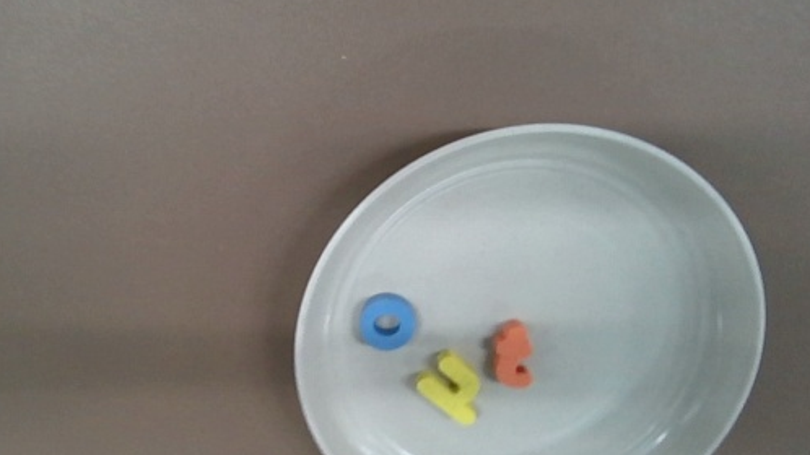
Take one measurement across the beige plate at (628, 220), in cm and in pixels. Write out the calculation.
Real span ~ 19.6 cm
Edges: (296, 334), (763, 334)
Span in pixels = 763 - 296 = 467 px
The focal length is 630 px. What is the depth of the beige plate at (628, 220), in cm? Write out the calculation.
Depth = focal length * real span / span in pixels = 630 * 19.6 / 467 = 26.4 cm
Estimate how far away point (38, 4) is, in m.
0.252
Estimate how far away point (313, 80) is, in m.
0.259
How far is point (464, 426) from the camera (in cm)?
30.1
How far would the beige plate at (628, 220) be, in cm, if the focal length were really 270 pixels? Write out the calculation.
Depth = focal length * real span / span in pixels = 270 * 19.6 / 467 = 11.3 cm
